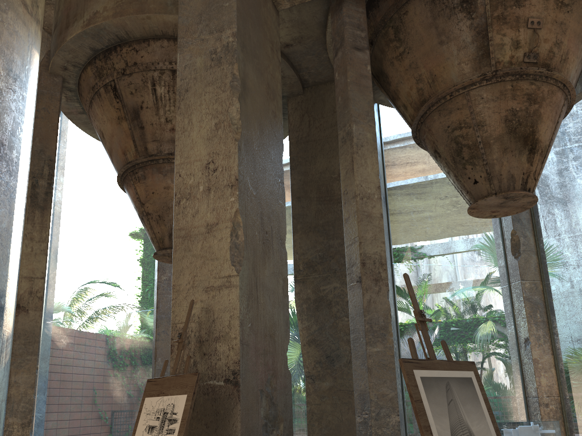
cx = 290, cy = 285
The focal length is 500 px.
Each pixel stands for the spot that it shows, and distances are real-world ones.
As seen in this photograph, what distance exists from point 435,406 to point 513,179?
163 inches

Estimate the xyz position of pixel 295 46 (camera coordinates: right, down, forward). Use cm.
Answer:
(6, -351, 734)

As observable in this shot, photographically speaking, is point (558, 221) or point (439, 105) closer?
point (439, 105)

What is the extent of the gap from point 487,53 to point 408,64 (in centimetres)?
97

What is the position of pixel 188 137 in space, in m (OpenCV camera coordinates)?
(-0.90, -1.31, 4.43)

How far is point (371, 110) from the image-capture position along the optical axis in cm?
562

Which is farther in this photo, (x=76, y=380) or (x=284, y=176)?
(x=284, y=176)

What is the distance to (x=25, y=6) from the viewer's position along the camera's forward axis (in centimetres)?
1081

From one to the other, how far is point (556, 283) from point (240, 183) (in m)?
45.1

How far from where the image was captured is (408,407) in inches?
1433

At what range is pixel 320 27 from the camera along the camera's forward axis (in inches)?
275

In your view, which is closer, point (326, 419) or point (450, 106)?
point (450, 106)

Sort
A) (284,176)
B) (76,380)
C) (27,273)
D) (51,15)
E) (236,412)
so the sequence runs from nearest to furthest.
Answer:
(236,412) < (27,273) < (51,15) < (76,380) < (284,176)

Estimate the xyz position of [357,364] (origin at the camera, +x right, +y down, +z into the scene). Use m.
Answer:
(0.67, 0.80, 5.03)

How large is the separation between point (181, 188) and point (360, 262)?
6.33 ft

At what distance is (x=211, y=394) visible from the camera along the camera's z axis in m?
3.82

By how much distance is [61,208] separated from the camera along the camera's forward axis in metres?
35.8

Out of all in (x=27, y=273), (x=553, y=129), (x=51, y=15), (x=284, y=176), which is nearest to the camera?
(x=553, y=129)

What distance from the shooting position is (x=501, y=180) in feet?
19.5

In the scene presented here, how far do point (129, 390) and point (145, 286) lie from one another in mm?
11235

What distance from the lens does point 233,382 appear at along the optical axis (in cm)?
377

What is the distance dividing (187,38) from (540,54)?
12.9 feet

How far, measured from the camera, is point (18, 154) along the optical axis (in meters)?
10.3
